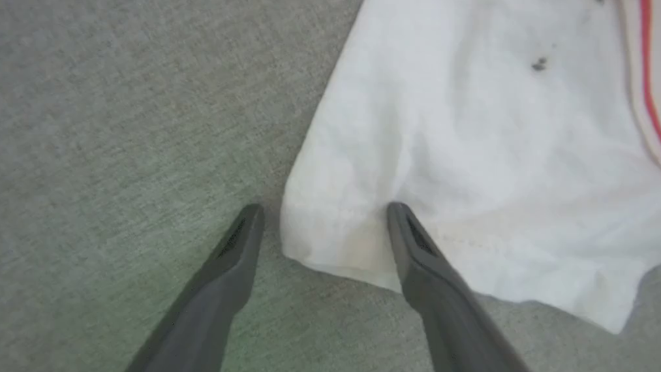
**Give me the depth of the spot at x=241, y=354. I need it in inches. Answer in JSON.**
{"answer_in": 3.8}

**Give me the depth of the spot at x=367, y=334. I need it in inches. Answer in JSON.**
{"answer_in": 4.0}

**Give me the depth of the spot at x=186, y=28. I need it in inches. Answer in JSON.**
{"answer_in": 3.2}

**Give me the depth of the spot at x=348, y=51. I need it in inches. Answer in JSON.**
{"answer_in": 3.4}

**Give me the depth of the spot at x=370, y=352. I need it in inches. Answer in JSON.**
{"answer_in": 4.0}

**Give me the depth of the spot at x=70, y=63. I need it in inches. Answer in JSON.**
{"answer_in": 3.2}

